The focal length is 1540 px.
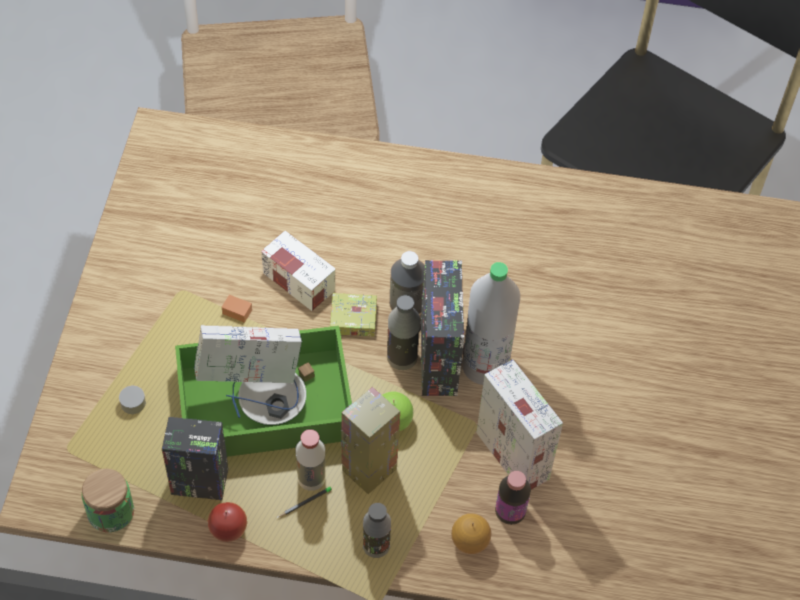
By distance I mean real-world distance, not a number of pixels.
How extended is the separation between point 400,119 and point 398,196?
109.9 cm

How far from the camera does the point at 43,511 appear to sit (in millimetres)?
2676

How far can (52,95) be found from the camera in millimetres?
4160

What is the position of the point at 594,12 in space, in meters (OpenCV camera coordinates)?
(0.556, -0.822, 4.393)

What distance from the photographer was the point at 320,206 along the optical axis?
3066 mm

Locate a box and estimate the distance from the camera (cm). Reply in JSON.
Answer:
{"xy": [298, 270], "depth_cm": 288.8}

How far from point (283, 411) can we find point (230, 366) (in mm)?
128

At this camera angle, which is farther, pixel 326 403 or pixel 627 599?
pixel 326 403

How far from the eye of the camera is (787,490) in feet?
8.993

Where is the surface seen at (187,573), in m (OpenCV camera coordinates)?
(-0.470, 0.604, 3.396)

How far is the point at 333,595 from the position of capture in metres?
3.377

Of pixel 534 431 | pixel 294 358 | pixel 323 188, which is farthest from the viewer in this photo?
pixel 323 188

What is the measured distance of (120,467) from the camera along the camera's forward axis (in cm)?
272.7

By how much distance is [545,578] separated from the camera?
8.638ft

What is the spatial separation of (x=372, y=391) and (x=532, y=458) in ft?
0.972

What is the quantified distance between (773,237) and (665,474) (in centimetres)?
59.5

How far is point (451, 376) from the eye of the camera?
2771 millimetres

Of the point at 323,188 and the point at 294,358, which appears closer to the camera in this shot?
the point at 294,358
